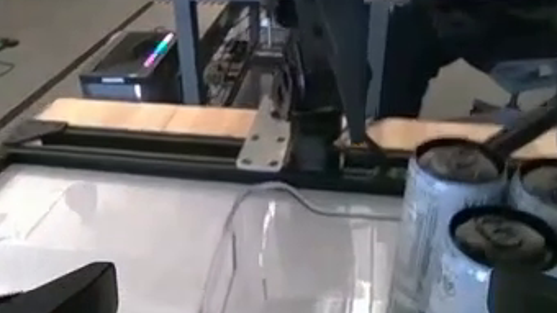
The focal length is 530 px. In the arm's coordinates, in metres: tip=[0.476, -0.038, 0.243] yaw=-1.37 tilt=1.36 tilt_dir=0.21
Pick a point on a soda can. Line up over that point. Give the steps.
Soda can: pixel (497, 235)
Going straight down, the gripper lands: below the picture
Offset right in the picture ≈ 0.102 m
Offset up in the picture ≈ 0.130 m
Picture right, in the arm's axes = (cos(yaw), sin(yaw)) = (cos(-1.37), sin(-1.37)) = (0.199, -0.980)
Picture up, in the arm's axes = (-sin(yaw), cos(yaw)) = (0.980, 0.199)
Move = offset right * picture right + offset up * picture up = 0.102 * (0.199, -0.980) + 0.130 * (0.980, 0.199) = (0.148, -0.074) m
Target = tip + move = (0.476, -0.038) + (0.148, -0.074) = (0.624, -0.112) m
Length of the move = sqrt(0.148^2 + (-0.074)^2) = 0.165 m
Lined up before moving (within 0.02 m)? 0.165 >= 0.02, so no
